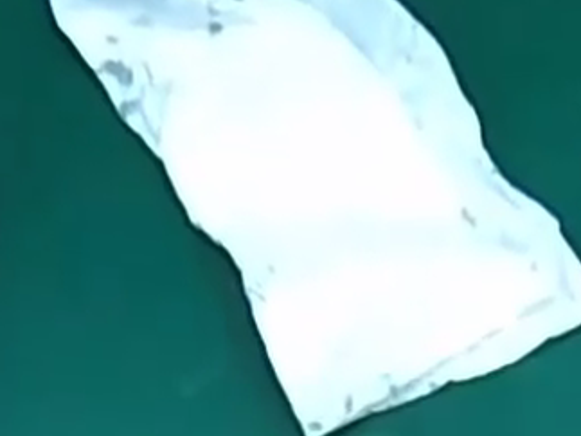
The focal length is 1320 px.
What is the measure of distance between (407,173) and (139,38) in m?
0.086

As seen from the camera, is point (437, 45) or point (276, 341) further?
point (437, 45)

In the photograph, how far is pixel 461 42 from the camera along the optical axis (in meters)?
0.340

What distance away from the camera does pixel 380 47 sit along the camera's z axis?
1.102 ft

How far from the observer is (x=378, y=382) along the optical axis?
0.941ft

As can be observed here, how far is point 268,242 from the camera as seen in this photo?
0.301 metres

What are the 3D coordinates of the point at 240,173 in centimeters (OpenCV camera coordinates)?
(-1.2, -1.0, 31.6)

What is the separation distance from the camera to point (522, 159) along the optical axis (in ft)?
1.046

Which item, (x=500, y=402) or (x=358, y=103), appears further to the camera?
(x=358, y=103)

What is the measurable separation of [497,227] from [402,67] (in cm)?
5.0

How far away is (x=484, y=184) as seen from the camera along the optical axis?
315 millimetres

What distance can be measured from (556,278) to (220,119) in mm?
92

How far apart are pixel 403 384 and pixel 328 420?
0.74 inches

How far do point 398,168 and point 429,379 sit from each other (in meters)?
0.056

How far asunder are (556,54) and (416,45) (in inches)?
1.54

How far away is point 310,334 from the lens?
0.289 meters

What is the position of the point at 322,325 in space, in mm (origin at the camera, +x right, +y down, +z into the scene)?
(7, 24, 291)

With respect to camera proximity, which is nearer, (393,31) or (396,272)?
(396,272)

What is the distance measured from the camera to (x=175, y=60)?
35.0 cm

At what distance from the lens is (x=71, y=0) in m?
0.359

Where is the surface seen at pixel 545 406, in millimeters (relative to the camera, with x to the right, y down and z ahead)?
(56, 41, 285)
